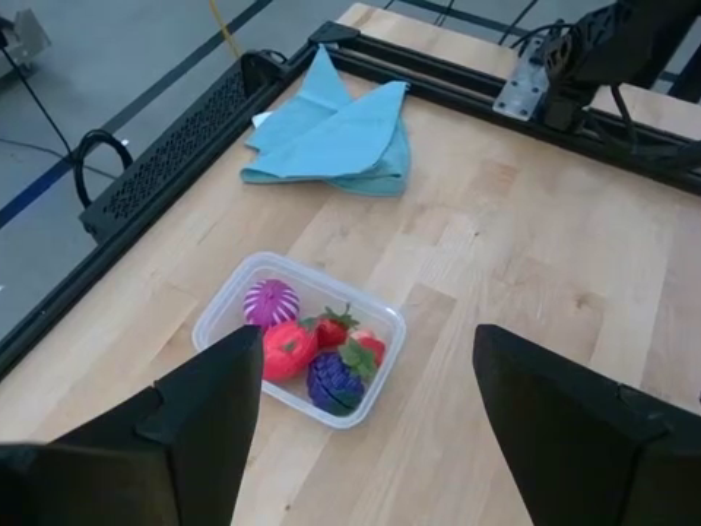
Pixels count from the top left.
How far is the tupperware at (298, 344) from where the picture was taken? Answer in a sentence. The distance from the camera to the tupperware at (298, 344) is 418 mm.
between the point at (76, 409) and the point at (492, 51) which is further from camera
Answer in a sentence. Comparing the point at (492, 51) and the point at (76, 409), the more distant object is the point at (492, 51).
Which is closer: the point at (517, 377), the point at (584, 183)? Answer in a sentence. For the point at (517, 377) versus the point at (584, 183), closer to the camera is the point at (517, 377).
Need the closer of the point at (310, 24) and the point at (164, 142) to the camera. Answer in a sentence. The point at (310, 24) and the point at (164, 142) differ in depth, and the closer of them is the point at (164, 142).
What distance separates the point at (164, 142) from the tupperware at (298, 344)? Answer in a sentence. In the real scene, the point at (164, 142) and the tupperware at (298, 344) are separated by 780 mm, point to point.
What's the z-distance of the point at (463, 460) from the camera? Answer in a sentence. The distance between the lens and the point at (463, 460) is 418 mm.
